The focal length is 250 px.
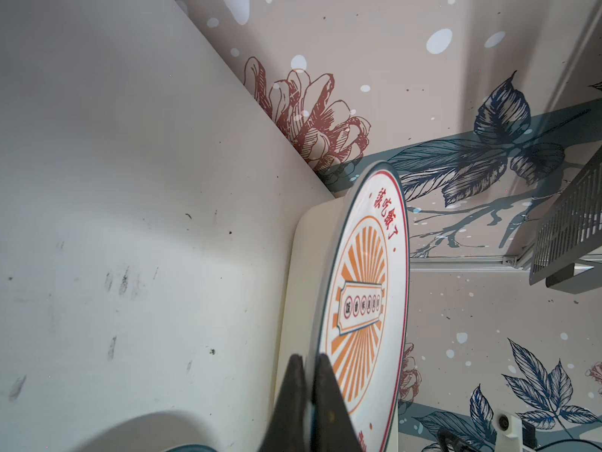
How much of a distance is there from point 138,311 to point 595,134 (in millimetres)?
564

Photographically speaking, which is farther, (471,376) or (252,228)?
(471,376)

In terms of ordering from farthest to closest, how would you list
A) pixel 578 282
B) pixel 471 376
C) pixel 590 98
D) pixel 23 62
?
pixel 471 376 > pixel 578 282 > pixel 590 98 > pixel 23 62

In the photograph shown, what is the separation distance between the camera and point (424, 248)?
0.835 metres

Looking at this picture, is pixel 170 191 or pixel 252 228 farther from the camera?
pixel 252 228

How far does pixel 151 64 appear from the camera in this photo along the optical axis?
192mm

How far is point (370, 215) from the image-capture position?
0.162 m

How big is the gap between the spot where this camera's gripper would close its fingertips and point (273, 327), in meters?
0.225

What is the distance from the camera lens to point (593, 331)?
0.674m

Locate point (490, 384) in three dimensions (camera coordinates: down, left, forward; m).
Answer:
(0.436, -0.558, 0.744)

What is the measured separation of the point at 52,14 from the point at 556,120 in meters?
0.505

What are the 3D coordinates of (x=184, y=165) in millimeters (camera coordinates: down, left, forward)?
(-47, 97, 213)

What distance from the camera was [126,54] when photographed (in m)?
0.178

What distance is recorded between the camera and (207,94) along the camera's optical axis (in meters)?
0.240

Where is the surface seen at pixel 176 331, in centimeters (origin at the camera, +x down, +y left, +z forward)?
(7.5, 9.5, 19.9)

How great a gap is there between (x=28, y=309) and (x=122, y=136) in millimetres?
105

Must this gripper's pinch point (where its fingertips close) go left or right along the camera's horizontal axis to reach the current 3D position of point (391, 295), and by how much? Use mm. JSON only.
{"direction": "right", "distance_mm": 73}

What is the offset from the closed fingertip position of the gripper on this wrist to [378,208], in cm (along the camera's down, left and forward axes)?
(-6.0, -5.2, 7.8)

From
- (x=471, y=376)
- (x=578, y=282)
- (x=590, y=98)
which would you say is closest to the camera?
(x=590, y=98)

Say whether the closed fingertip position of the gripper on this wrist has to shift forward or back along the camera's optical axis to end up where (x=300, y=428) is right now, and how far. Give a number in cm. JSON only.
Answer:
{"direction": "back", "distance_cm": 3.0}

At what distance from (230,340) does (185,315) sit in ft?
0.193

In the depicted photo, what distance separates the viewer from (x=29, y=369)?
12.9 cm

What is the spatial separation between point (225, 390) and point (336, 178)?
359 millimetres

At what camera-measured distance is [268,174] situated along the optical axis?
1.044 feet

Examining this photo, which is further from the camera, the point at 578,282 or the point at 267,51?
the point at 578,282

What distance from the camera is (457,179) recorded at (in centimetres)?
46.6

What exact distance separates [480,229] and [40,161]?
0.805 m
